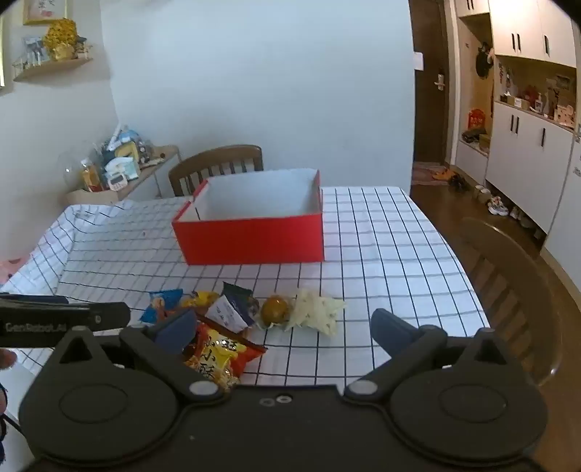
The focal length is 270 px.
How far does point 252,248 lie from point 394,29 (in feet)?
4.202

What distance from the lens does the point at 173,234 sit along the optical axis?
65.5 cm

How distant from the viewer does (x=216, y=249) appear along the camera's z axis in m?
0.506

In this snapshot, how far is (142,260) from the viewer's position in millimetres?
575

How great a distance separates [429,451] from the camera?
0.111 feet

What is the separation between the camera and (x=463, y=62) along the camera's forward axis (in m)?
1.903

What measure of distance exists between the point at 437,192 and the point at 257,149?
1.987 m

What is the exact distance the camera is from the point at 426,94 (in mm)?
2349

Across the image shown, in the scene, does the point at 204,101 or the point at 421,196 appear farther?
the point at 421,196

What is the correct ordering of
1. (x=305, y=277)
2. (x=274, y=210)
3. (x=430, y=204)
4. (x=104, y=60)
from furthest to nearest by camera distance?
(x=430, y=204)
(x=104, y=60)
(x=274, y=210)
(x=305, y=277)

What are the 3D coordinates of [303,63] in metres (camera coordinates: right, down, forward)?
(0.086, -0.880, 1.072)

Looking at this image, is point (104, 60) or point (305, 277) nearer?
point (305, 277)

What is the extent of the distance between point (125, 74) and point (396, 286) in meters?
1.624

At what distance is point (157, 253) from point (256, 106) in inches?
38.02

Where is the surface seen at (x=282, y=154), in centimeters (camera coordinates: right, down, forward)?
(-1.7, -49.1, 136.8)

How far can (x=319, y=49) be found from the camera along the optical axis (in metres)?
1.022

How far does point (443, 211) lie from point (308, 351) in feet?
7.186

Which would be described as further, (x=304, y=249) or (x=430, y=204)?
(x=430, y=204)

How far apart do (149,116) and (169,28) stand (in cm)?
51.7

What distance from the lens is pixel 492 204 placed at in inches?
74.15

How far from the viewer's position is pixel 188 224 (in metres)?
0.470

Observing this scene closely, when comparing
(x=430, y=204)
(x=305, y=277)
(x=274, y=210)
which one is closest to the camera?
(x=305, y=277)

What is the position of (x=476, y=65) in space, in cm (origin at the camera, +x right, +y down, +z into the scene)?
(206.3, -196.2, 184.2)
